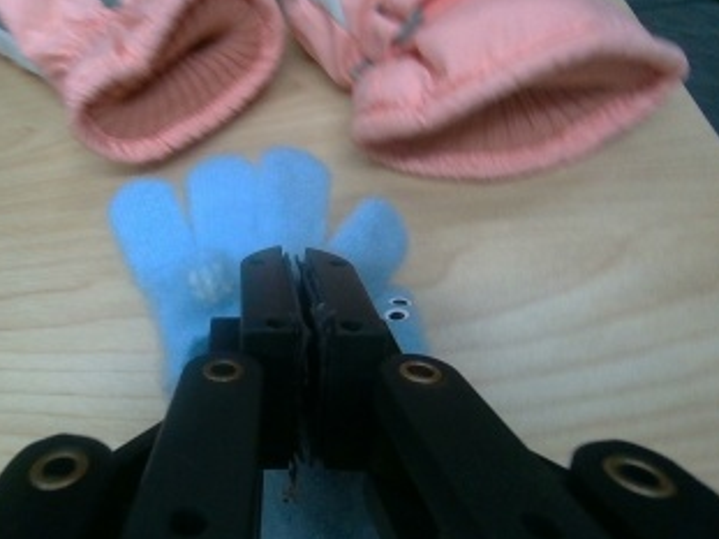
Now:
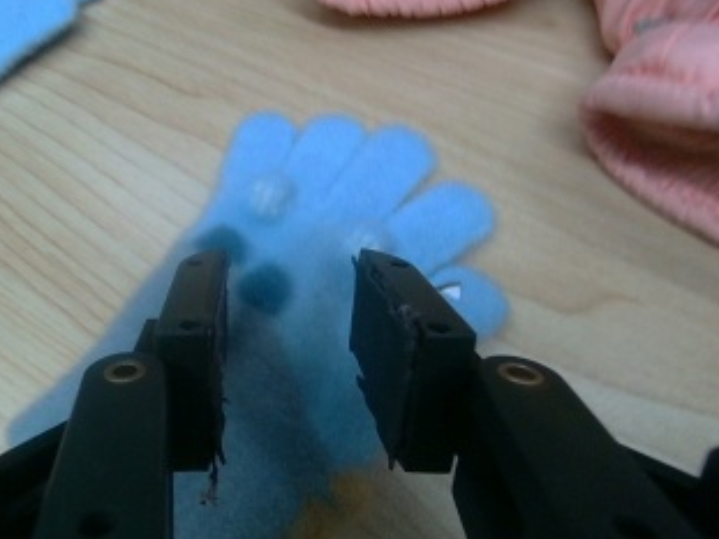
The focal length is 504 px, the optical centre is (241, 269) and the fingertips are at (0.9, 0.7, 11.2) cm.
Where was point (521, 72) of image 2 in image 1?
[302, 132]
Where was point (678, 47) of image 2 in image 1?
[383, 85]
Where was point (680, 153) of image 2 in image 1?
[428, 139]
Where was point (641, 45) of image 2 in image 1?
[362, 90]
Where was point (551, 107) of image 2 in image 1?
[335, 144]
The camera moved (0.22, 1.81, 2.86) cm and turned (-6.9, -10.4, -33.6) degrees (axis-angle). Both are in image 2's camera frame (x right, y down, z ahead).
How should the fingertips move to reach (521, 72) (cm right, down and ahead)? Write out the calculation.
In image 1: (302, 132)
Lens distortion: small
With the camera's turn undone = (302, 132) rotated by (6.9, 10.4, 33.6) degrees = (488, 149)
Parallax in y = 149 - 72 = 77 px
Pixels from centre = 149 - 269 = -120 px
Depth = (focal length * move down - pixels from centre * move ahead) / parallax = (504 * 1.81 - (-120) * 2.86) / 77 = (912.24 - (-343.2)) / 77 = 1255.44 / 77 = 16.3 cm
Right of the camera = (x - centre x) * depth / focal length = (521 - 241) * 16.3 / 504 = 9.1 cm
Down from the camera = (y - centre y) * depth / focal length = (72 - 269) * 16.3 / 504 = -6.4 cm
Offset = (right, down, depth) - fingertips = (9.1, -6.4, 16.3) - (0.9, 0.7, 11.2) = (8.2, -7.1, 5.1) cm
Between the fingers? no
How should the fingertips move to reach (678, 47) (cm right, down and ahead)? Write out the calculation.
In image 1: (383, 85)
Lens distortion: small
With the camera's turn undone = (383, 85) rotated by (6.9, 10.4, 33.6) degrees = (603, 151)
Parallax in y = 151 - 47 = 104 px
Pixels from centre = 151 - 269 = -118 px
Depth = (focal length * move down - pixels from centre * move ahead) / parallax = (504 * 1.81 - (-118) * 2.86) / 104 = (912.24 - (-337.48)) / 104 = 1249.72 / 104 = 12.0 cm
Right of the camera = (x - centre x) * depth / focal length = (678 - 241) * 12.0 / 504 = 10.4 cm
Down from the camera = (y - centre y) * depth / focal length = (47 - 269) * 12.0 / 504 = -5.3 cm
Offset = (right, down, depth) - fingertips = (10.4, -5.3, 12.0) - (0.9, 0.7, 11.2) = (9.5, -6.0, 0.8) cm
Between the fingers? no
